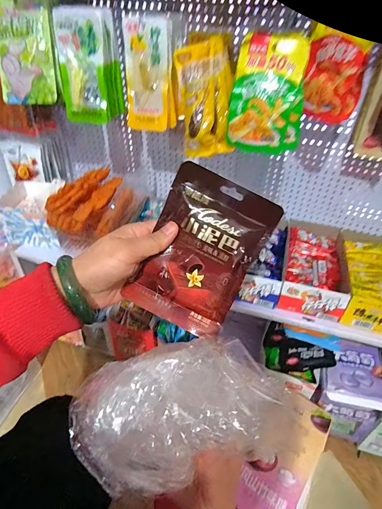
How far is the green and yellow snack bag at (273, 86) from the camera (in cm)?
50.5
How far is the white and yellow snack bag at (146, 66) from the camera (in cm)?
58.5
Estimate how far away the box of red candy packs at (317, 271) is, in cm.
70.5
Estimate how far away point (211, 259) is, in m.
0.322
